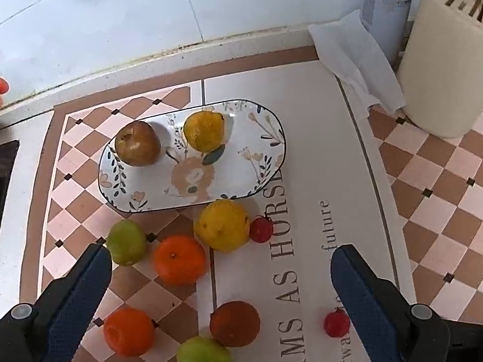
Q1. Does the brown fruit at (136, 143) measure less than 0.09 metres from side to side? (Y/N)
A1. Y

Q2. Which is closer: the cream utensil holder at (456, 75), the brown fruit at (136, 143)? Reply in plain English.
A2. Checking the cream utensil holder at (456, 75) against the brown fruit at (136, 143), the one with less depth is the cream utensil holder.

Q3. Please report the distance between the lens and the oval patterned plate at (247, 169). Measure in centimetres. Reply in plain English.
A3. Relative to the camera, the oval patterned plate at (247, 169) sits at a depth of 41.7 centimetres.

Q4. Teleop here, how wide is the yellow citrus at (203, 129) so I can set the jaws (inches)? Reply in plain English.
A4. The yellow citrus at (203, 129) has a width of 2.3 inches.

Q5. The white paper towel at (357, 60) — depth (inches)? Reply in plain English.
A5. Measured from the camera, the white paper towel at (357, 60) is 17.2 inches away.

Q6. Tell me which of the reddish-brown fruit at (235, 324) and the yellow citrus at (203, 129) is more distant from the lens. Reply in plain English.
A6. Between the reddish-brown fruit at (235, 324) and the yellow citrus at (203, 129), the more distant from the lens is the yellow citrus.

